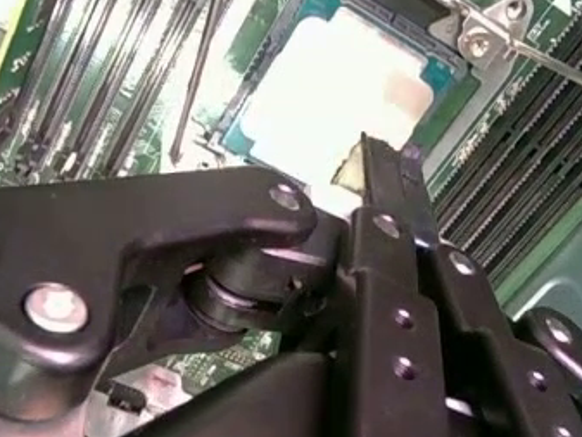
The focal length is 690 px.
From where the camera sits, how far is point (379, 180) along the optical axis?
14.2 cm

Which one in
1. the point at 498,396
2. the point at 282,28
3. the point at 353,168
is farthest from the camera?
the point at 282,28

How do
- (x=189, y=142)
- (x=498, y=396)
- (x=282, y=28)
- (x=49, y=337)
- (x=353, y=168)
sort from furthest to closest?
(x=189, y=142) → (x=282, y=28) → (x=353, y=168) → (x=498, y=396) → (x=49, y=337)

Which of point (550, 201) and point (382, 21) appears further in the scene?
point (550, 201)

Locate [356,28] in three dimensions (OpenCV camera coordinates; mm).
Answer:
(17, -49, 176)

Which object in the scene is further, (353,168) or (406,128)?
(406,128)

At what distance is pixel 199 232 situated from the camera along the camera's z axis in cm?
9.6

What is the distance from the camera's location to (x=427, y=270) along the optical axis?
120mm

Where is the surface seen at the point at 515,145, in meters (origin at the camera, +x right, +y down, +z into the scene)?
(0.067, -0.022, 0.201)

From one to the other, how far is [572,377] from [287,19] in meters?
0.115

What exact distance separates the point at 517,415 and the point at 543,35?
0.432 ft

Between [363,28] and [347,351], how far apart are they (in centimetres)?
11.3

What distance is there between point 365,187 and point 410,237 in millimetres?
23

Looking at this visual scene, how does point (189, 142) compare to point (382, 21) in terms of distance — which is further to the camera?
point (189, 142)

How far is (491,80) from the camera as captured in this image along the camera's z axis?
0.190 metres

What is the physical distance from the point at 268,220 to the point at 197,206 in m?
0.011

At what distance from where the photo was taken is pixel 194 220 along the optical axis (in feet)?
0.317

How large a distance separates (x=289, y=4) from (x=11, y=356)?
0.135m

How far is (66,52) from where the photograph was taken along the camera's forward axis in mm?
185

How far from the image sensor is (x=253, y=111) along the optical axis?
188 millimetres

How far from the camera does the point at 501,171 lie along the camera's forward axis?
8.03 inches

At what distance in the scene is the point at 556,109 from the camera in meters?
0.192

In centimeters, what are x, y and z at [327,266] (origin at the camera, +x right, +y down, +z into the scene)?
(0.6, 0.8, 11.3)
